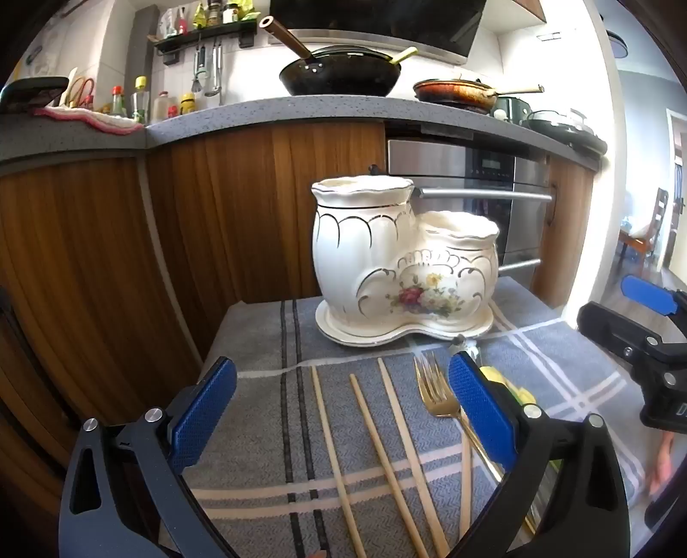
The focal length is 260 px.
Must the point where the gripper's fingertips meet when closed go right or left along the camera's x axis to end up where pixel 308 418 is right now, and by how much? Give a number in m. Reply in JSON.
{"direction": "left", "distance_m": 0.026}

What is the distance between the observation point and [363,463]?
0.146 m

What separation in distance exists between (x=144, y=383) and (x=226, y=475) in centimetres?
27.3

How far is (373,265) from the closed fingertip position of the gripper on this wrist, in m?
0.084

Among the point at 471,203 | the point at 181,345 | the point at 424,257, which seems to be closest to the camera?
the point at 424,257

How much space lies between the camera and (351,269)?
199 millimetres

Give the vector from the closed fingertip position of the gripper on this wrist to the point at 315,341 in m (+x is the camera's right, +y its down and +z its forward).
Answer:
(-0.028, 0.023, 0.132)

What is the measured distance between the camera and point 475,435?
153 millimetres

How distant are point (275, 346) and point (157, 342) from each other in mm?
281

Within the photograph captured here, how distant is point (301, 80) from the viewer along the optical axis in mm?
528

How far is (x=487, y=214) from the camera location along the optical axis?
594mm

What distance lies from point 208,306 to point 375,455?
1.554 ft

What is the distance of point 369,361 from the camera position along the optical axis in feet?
0.775

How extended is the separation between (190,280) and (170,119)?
31.5cm

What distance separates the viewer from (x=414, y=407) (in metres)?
0.186

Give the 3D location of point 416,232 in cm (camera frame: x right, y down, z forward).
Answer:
(5.9, -4.1, 20.6)

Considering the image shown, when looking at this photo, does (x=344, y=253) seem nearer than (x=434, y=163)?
Yes

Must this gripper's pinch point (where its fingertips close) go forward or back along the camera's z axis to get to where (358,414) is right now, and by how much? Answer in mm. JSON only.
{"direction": "forward", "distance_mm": 53}

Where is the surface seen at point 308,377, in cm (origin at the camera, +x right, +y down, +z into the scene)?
(-3.1, 8.2, 21.9)

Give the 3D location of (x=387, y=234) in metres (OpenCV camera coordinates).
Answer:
(0.032, -0.036, 0.189)

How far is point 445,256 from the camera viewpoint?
0.657 ft

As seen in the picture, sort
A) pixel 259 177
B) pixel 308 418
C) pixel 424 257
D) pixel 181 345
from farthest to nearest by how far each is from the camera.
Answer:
pixel 181 345
pixel 259 177
pixel 424 257
pixel 308 418

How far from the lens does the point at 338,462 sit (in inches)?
5.78

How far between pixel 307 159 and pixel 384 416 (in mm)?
423

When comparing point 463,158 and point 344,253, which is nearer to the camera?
point 344,253

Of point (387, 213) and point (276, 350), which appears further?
point (276, 350)

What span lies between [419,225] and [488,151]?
19.94 inches
